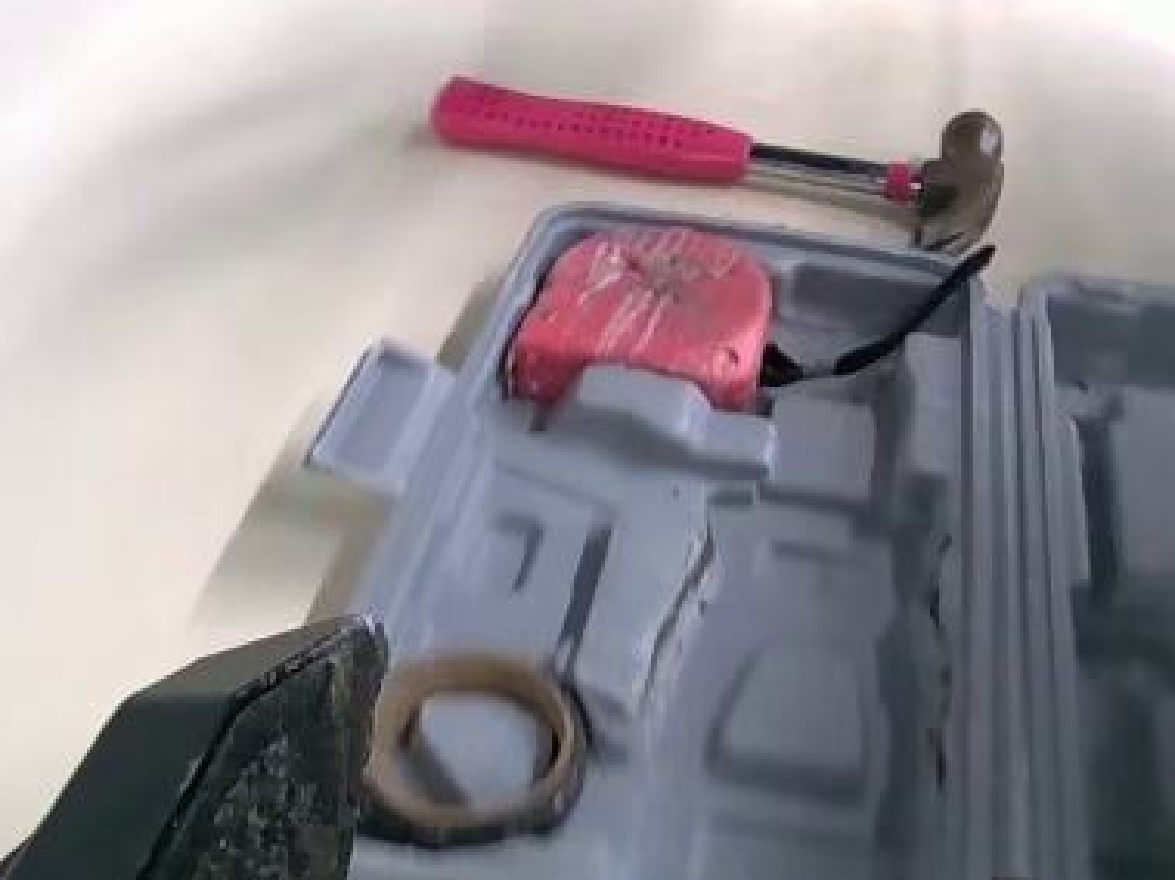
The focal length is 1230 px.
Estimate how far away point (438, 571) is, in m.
0.251
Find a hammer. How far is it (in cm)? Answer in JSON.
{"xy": [953, 190], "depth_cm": 36.0}
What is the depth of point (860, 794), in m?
0.223
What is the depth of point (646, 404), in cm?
27.4
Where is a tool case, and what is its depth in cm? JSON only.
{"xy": [863, 621], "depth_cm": 25.4}
